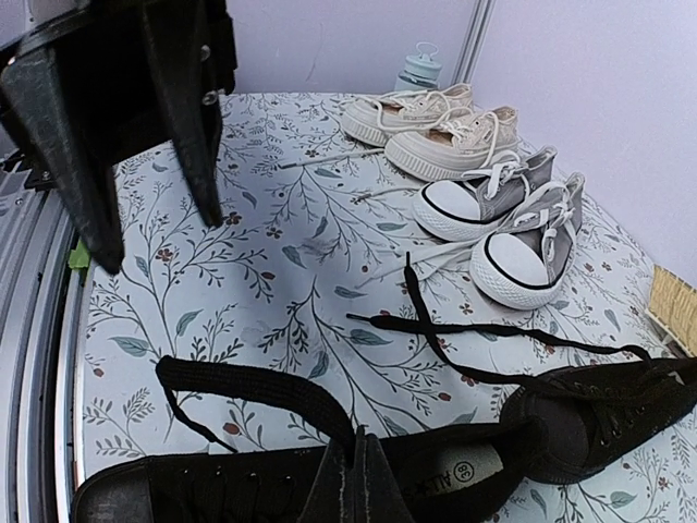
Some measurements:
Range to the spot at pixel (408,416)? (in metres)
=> 0.232m
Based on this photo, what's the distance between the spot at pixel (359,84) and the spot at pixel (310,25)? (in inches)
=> 6.8in
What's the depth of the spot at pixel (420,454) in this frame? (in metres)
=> 0.173m
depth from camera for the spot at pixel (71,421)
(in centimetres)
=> 19.2cm
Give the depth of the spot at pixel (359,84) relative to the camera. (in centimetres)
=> 72.9cm
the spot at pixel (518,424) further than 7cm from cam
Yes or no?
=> yes
